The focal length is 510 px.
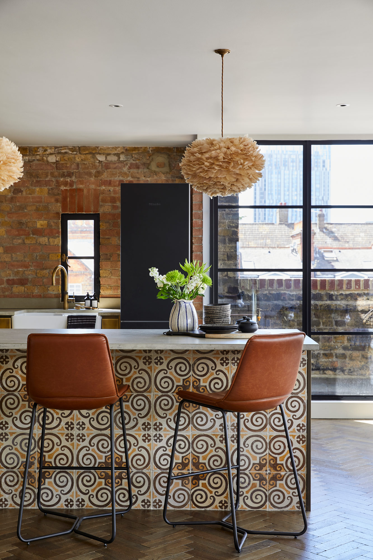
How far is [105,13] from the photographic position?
2.60m

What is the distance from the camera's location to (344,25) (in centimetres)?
275

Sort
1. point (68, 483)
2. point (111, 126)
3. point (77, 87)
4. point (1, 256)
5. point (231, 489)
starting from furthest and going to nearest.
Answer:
1. point (1, 256)
2. point (111, 126)
3. point (77, 87)
4. point (68, 483)
5. point (231, 489)

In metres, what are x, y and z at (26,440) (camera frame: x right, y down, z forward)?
(-0.95, 0.95, 3.00)

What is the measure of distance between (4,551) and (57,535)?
26 centimetres

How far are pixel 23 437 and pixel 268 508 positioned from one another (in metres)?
1.50

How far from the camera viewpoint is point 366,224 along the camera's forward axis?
5.15m

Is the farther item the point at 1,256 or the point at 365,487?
the point at 1,256

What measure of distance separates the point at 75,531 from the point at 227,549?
81cm

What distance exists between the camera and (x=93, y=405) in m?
2.50

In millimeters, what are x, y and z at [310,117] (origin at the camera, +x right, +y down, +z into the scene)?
(1102, -1438, 4508)

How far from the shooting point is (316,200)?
202 inches

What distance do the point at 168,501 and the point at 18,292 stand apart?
11.3ft

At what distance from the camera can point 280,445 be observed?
2.99 metres

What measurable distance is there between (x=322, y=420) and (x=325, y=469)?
1.33 metres

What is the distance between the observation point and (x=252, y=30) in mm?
2777

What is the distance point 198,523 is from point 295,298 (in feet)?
9.29

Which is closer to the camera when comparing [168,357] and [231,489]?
[231,489]

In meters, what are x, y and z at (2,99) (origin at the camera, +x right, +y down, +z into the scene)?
(-1.43, -1.41, 3.96)

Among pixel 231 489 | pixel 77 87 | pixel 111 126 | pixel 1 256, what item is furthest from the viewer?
pixel 1 256

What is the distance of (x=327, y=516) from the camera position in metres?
2.90

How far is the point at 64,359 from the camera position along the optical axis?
7.95 feet

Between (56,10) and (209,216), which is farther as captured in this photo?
(209,216)
